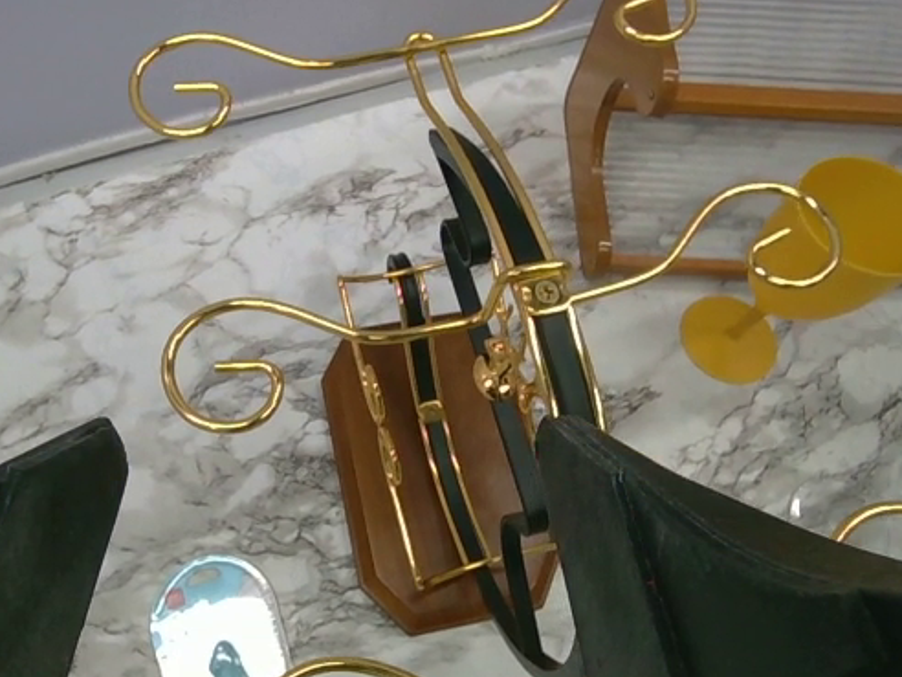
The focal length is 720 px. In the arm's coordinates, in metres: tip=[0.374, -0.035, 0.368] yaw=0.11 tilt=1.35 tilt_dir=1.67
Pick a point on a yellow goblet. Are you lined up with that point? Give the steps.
Yellow goblet: at (886, 219)
Where the gripper would land if lowered straight down: (332, 620)
Offset right in the image ~ 0.336 m
Offset up in the image ~ 0.209 m
Image right, in the arm's axes = (cos(yaw), sin(yaw)) = (cos(0.11), sin(0.11)) = (0.994, 0.110)
Image up, in the arm's axes = (-sin(yaw), cos(yaw)) = (-0.110, 0.994)
Move = offset right * image right + offset up * image up = 0.336 * (0.994, 0.110) + 0.209 * (-0.110, 0.994) = (0.311, 0.245) m
Target = tip + move = (0.374, -0.035) + (0.311, 0.245) = (0.685, 0.210) m
Distance to move = sqrt(0.311**2 + 0.245**2) = 0.396 m
Lined up (within 0.02 m)? 0.396 >= 0.02, so no
